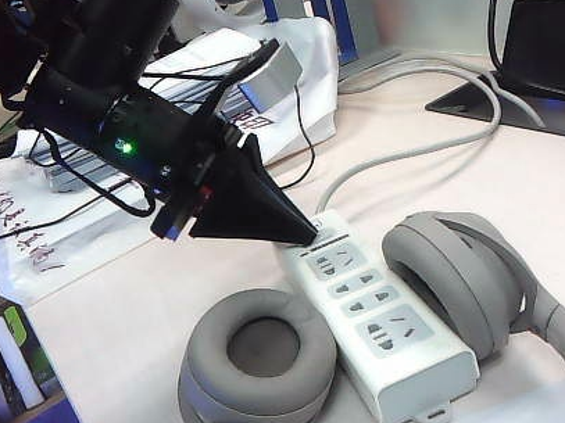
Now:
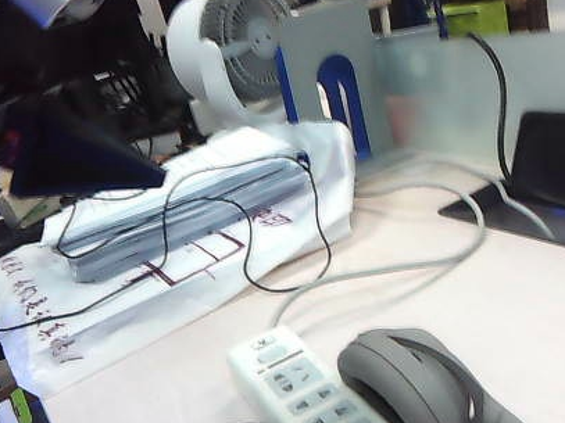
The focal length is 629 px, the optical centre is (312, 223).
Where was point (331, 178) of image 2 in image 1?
[313, 77]
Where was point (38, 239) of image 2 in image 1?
[12, 151]
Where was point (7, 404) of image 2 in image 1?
[1, 321]
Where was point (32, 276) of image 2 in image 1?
[8, 189]
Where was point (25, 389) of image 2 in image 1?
[11, 300]
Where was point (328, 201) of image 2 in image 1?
[310, 101]
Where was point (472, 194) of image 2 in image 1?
[464, 87]
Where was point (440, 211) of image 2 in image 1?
[428, 106]
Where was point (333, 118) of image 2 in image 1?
[315, 15]
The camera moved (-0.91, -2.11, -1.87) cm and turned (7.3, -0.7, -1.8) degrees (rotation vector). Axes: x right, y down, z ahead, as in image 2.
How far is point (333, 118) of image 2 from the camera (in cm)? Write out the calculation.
Match in image 1: (315, 15)
Lens distortion: small
Without the rotation = (315, 15) rotated by (-7.3, 0.7, 1.8) degrees = (328, 101)
Disparity in y = 101 - 118 = -17 px
Pixels from centre = 101 - 223 = -122 px
Depth = (focal length * move down - pixels from centre * move ahead) / disparity = (629 * (-2.11) - (-122) * (-1.87)) / (-17) = (-1327.19 - 228.14) / (-17) = -1555.33 / (-17) = 91.5 cm
